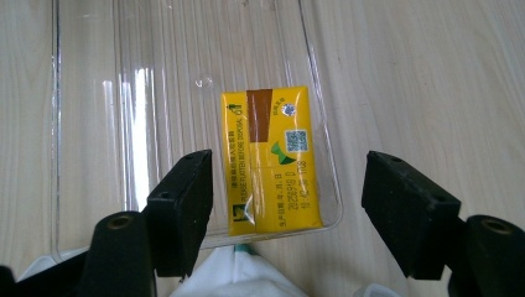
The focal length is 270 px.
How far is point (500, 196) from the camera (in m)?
0.234
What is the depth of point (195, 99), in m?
0.239
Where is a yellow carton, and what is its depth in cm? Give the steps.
Location: (269, 147)
Edges: (265, 89), (275, 231)
Size in pixels = sqrt((275 - 265)**2 + (231 - 89)**2) = 142 px
True size ~ 6.2 cm
Distance from the camera = focal length * true size / size in pixels = 270 * 6.2 / 142 = 11.8 cm
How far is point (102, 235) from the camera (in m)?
0.058
